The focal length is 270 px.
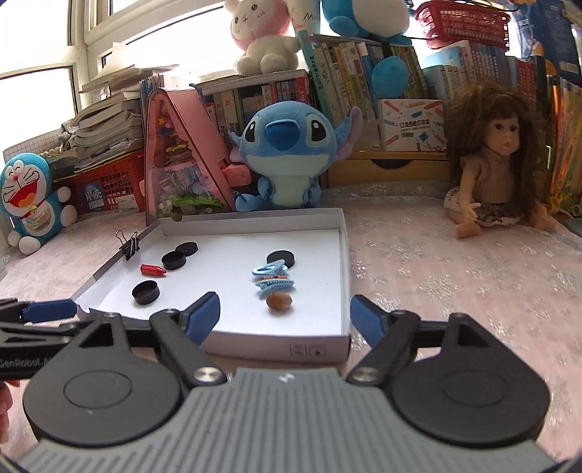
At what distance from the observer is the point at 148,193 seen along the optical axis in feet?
1.42

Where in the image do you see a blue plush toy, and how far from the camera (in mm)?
[287, 153], 366 mm

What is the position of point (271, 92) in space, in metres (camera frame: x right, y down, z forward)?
(-0.029, -0.263, 0.465)

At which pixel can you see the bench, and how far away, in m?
[436,270], 0.277 m

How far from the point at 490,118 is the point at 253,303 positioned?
1.338ft

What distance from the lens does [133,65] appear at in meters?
0.45

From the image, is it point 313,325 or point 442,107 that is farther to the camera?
point 442,107

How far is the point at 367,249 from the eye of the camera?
0.33 m

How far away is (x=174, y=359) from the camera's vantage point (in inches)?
2.43

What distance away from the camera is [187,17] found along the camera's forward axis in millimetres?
546

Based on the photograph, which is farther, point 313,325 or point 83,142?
point 83,142

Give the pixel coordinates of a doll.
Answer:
(498,163)

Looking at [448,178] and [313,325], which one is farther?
[448,178]

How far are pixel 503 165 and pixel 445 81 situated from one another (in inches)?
7.52

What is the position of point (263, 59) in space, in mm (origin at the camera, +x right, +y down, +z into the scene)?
(-46, -333, 448)

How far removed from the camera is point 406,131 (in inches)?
16.93

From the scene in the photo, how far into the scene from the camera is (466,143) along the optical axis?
0.33 metres

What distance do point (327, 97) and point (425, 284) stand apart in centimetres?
38.7

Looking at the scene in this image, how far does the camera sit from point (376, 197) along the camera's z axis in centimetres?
44.1

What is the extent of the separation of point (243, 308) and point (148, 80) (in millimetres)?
479
